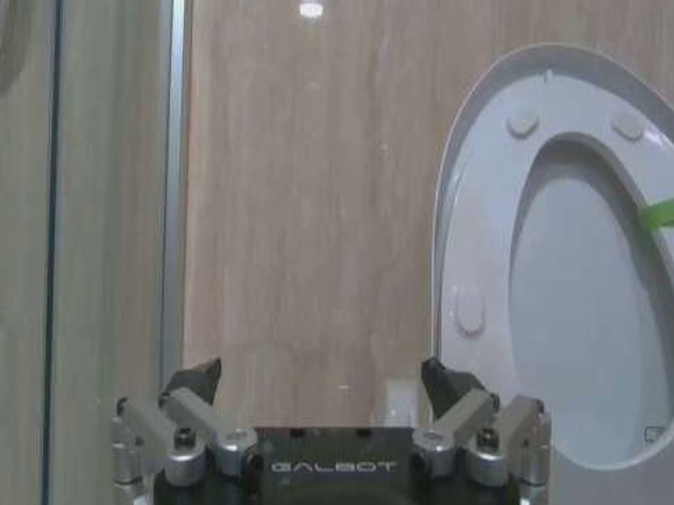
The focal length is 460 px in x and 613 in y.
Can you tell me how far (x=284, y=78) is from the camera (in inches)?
33.70

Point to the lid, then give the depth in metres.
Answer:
[588,313], 0.610 metres

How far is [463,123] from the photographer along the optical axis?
0.617 metres

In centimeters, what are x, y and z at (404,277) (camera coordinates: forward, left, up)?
(87.3, -12.5, -3.5)

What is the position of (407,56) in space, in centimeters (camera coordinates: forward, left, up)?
(87.4, -13.3, 28.5)

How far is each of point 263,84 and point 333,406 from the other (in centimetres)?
48.2

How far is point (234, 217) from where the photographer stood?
33.43 inches

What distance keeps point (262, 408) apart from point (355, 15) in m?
0.593

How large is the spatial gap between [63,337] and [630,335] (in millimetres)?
687

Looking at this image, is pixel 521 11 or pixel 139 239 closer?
pixel 139 239

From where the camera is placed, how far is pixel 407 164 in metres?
0.873

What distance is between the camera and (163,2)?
0.788 meters

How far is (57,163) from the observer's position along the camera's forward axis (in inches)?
17.30

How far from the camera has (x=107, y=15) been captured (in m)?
0.569

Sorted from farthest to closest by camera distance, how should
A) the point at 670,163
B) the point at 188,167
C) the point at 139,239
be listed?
the point at 188,167 → the point at 139,239 → the point at 670,163

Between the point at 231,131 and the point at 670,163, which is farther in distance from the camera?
the point at 231,131

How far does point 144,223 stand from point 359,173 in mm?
399

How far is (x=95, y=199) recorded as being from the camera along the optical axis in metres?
0.552
